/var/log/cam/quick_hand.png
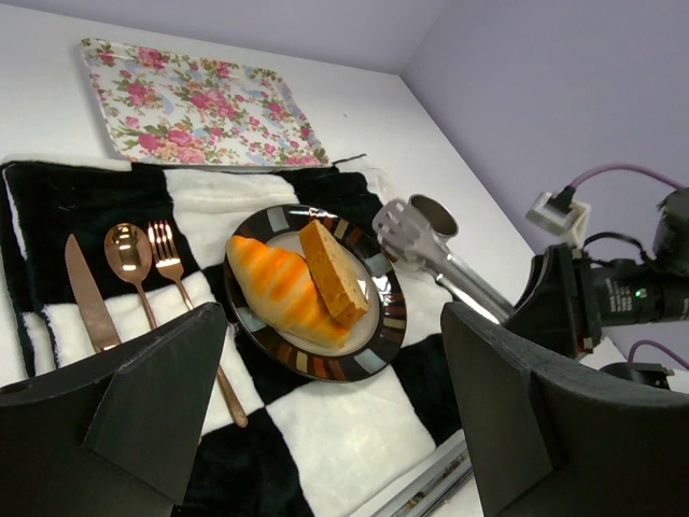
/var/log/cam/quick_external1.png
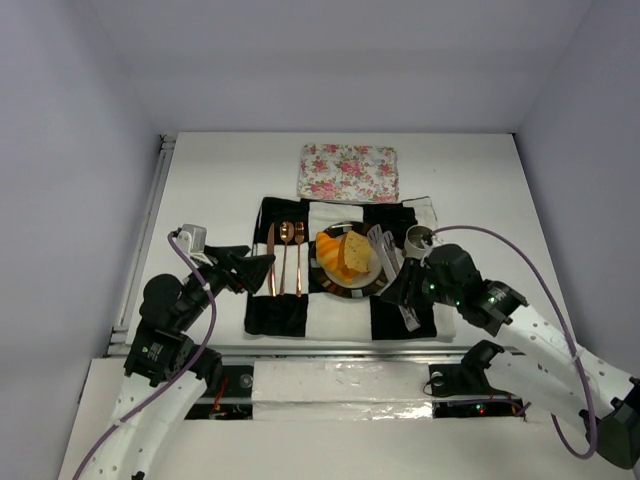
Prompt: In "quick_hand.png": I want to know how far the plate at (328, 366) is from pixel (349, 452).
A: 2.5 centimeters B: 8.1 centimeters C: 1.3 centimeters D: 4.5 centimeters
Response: B

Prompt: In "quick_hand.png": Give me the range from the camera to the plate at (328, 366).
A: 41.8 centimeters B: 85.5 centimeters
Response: A

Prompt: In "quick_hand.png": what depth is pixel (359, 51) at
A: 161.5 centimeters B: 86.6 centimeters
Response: B

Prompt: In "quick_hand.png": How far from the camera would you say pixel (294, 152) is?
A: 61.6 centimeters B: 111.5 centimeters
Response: A

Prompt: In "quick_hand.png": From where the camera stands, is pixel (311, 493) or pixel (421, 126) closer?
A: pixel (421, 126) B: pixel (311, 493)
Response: B

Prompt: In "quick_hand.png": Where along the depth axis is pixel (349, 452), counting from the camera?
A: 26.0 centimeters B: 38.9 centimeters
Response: B

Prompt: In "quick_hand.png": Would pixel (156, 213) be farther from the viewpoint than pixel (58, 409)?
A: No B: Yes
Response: B

